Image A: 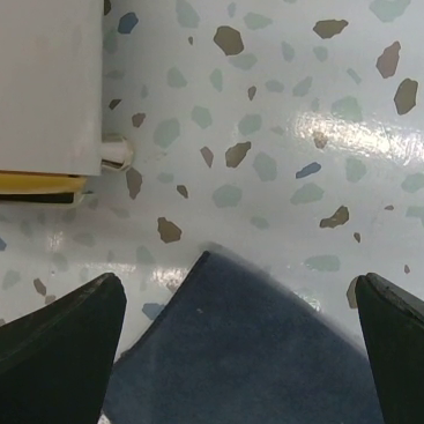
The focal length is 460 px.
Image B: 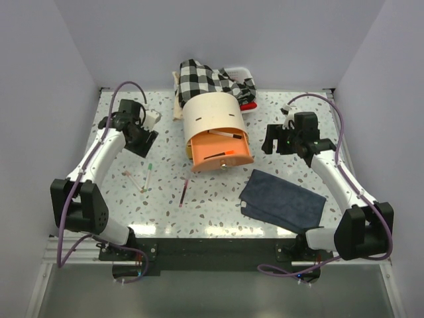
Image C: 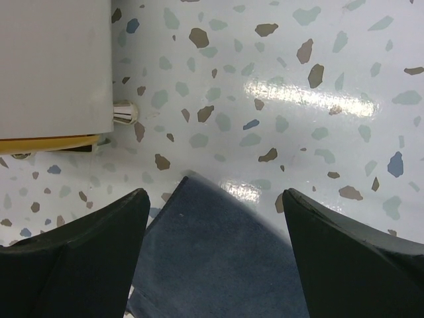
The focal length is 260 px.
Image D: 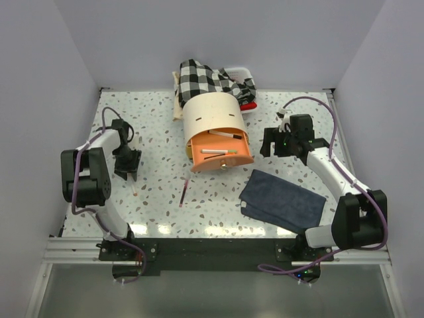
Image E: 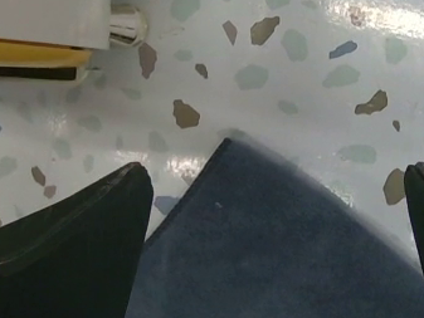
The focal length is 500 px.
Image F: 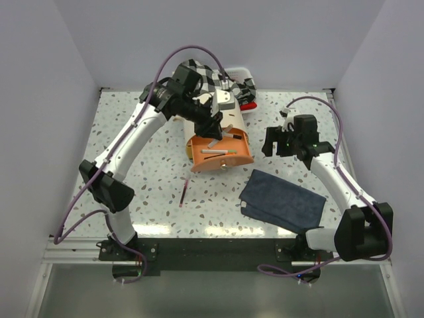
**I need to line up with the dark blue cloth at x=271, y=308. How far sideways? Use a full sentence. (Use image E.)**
In the left-right direction, the dark blue cloth at x=271, y=308 is displaced from the claw by 0.004 meters to the left.

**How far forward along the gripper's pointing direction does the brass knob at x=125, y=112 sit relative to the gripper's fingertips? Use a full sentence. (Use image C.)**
For the fingertips to be even with the brass knob at x=125, y=112, the arm must advance 0.119 meters.

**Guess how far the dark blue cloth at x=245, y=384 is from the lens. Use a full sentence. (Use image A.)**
The photo places the dark blue cloth at x=245, y=384 at a depth of 0.291 meters.

